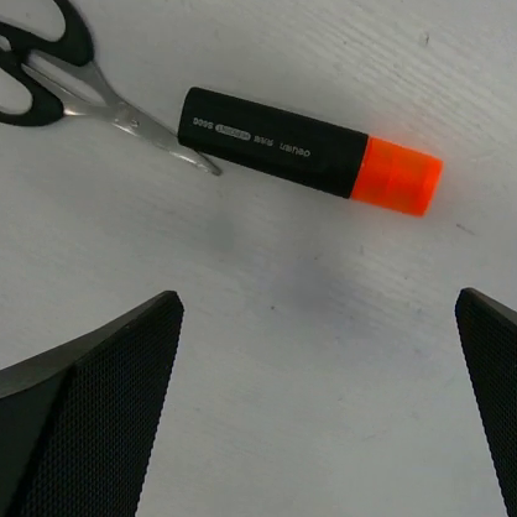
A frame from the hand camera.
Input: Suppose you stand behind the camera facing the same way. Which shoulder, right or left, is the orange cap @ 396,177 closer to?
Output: right
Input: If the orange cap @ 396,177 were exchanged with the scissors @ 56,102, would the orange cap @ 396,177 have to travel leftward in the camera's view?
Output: yes
